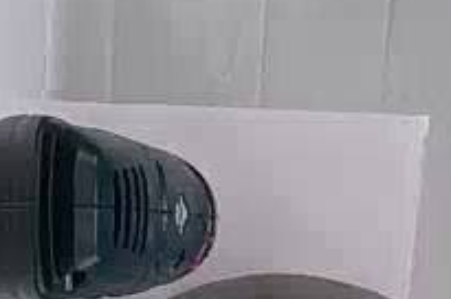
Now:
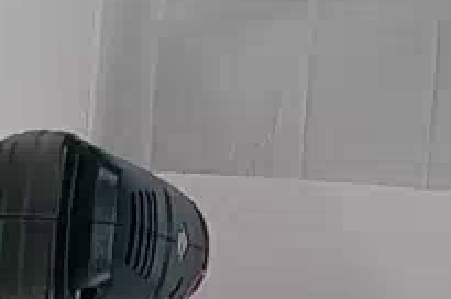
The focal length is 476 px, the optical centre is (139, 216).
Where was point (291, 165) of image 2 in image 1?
[250, 95]
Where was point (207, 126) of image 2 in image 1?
[167, 56]
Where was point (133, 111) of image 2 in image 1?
[92, 41]
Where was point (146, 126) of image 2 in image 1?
[105, 57]
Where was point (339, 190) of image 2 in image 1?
[251, 112]
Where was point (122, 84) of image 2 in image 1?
[79, 14]
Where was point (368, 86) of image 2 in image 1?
[327, 12]
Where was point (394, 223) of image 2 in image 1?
[301, 142]
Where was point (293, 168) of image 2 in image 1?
[252, 97]
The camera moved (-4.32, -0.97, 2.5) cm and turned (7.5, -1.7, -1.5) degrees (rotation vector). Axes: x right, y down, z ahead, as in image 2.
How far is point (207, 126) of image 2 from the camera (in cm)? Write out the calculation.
In image 1: (167, 56)
Lens distortion: small
Corrected for the turn = (167, 56) rotated by (-7.5, 1.7, 1.5) degrees = (183, 123)
Shift in x = 183 - 207 = -24 px
Pixels from centre = 183 - 139 = 44 px
Depth = (focal length * move right - pixels from centre * move ahead) / shift = (476 * (-4.32) - 44 * 2.5) / (-24) = (-2056.32 - 110) / (-24) = -2166.32 / (-24) = 90.3 cm
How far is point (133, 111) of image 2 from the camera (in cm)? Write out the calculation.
In image 1: (92, 41)
Lens distortion: small
Corrected for the turn = (92, 41) rotated by (-7.5, 1.7, 1.5) degrees = (111, 108)
Shift in x = 111 - 133 = -22 px
Pixels from centre = 111 - 139 = -28 px
Depth = (focal length * move right - pixels from centre * move ahead) / shift = (476 * (-4.32) - (-28) * 2.5) / (-22) = (-2056.32 - (-70)) / (-22) = -1986.32 / (-22) = 90.3 cm
